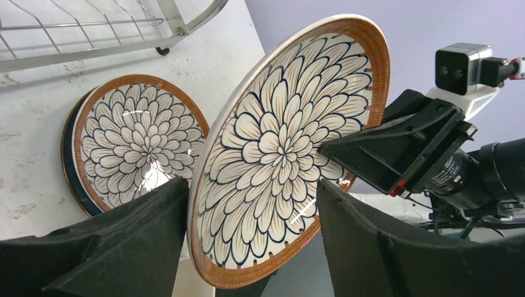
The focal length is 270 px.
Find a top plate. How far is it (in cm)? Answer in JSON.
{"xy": [309, 98], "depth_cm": 20.1}
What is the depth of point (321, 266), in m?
0.613
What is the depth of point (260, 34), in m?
0.785
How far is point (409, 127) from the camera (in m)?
0.240
